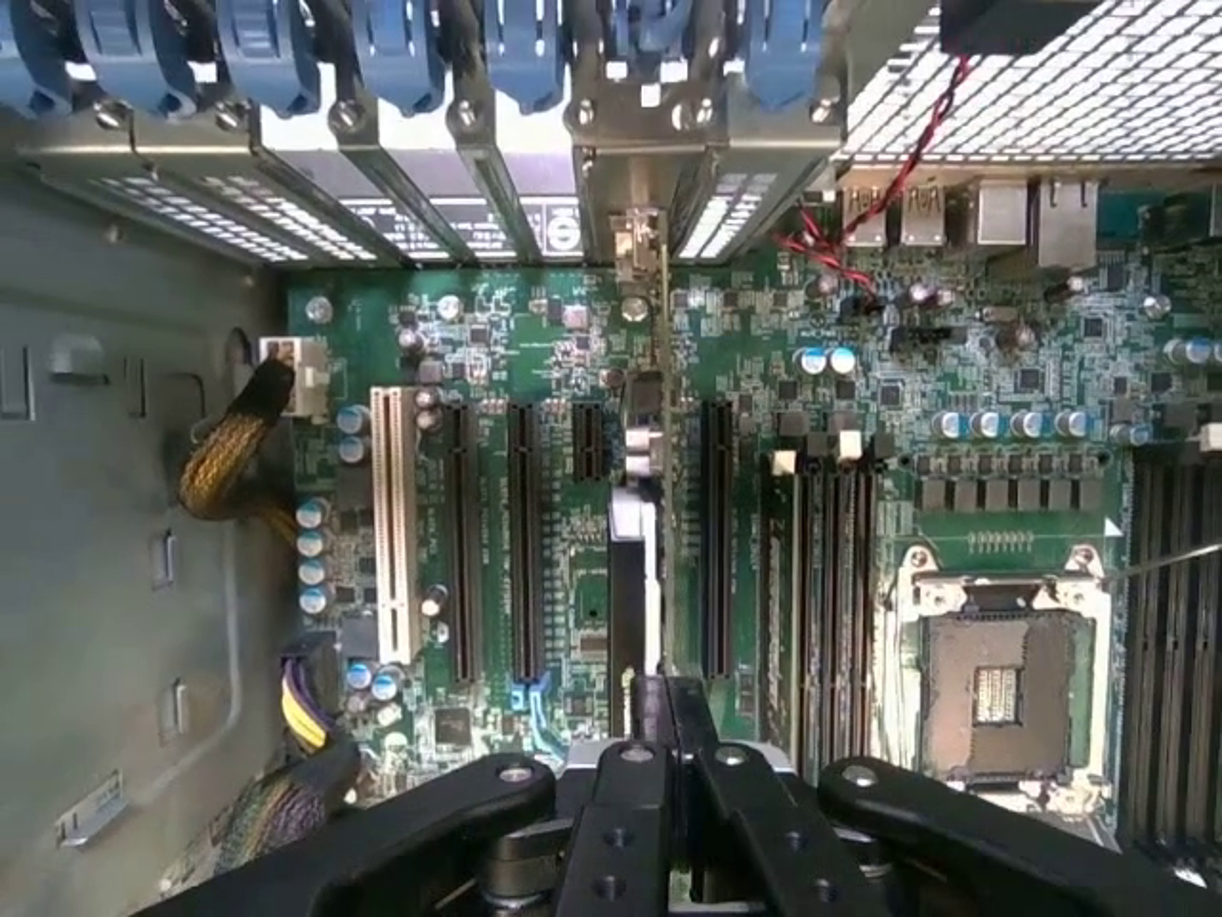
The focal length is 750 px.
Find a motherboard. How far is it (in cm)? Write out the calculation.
Position in the image: (902, 463)
Edges: (300, 530), (1129, 530)
Size in pixels = 1129 - 300 = 829 px
Physical size: about 27.1 cm
Distance from the camera = focal length * physical size / size in pixels = 750 * 27.1 / 829 = 24.5 cm
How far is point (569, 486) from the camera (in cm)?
24.4
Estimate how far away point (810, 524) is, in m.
0.243
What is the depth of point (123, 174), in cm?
13.8
